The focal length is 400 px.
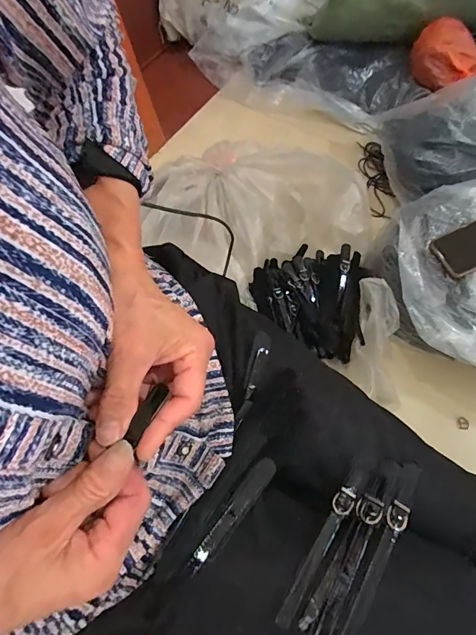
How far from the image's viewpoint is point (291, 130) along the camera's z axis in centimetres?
110.5

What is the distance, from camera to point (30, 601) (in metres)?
0.205

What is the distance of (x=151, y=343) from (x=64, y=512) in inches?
3.80

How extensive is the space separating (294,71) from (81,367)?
112.4 centimetres

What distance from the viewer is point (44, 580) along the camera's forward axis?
208 millimetres

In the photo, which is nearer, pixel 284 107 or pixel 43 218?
pixel 43 218

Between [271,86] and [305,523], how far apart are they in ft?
3.741

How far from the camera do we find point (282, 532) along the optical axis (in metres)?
0.334

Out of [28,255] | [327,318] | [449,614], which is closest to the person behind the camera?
[28,255]

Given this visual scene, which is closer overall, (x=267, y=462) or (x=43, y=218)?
(x=43, y=218)

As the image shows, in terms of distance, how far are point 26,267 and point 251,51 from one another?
1.198 meters

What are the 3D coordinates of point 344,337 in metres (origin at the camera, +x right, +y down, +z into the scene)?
(0.198, 0.035, 0.703)

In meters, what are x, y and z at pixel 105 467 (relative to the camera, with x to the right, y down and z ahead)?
(-0.070, 0.081, 0.229)

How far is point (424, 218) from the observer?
0.666 meters

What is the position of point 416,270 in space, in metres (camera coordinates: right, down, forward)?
(0.306, -0.080, 0.640)

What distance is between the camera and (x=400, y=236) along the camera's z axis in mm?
666

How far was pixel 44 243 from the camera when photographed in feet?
0.540

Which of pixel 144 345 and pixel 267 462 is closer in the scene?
pixel 144 345

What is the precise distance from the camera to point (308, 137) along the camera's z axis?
3.537ft

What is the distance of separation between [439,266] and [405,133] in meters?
0.345

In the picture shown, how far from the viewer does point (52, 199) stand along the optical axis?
0.554 ft

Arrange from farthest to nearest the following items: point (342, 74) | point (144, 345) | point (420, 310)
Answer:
point (342, 74)
point (420, 310)
point (144, 345)

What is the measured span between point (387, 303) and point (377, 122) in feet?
1.723
